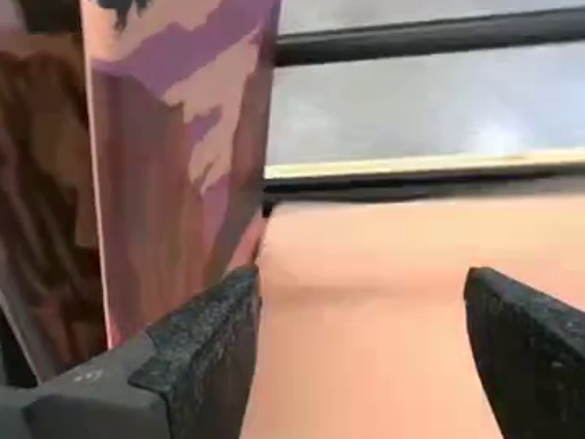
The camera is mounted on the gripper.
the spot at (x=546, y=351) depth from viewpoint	0.07m.
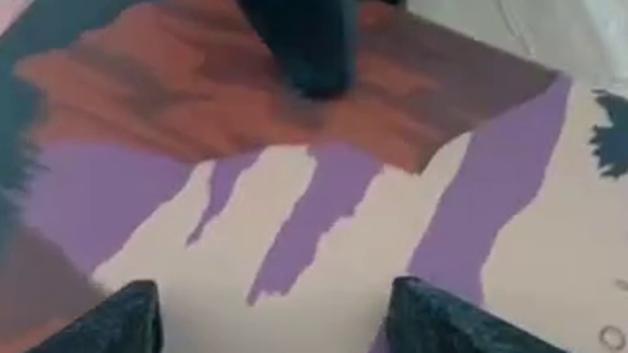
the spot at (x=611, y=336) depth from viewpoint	0.11m.
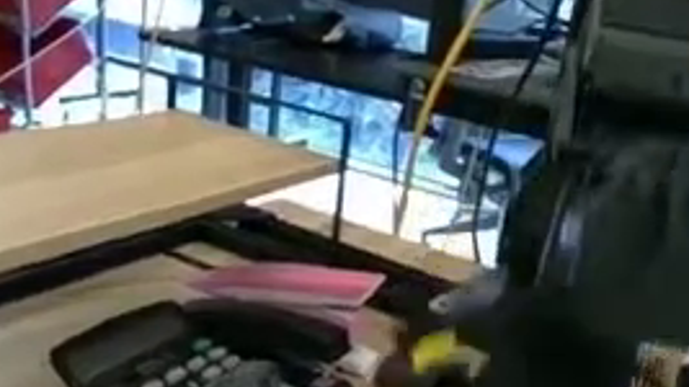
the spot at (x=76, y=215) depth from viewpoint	0.52m.
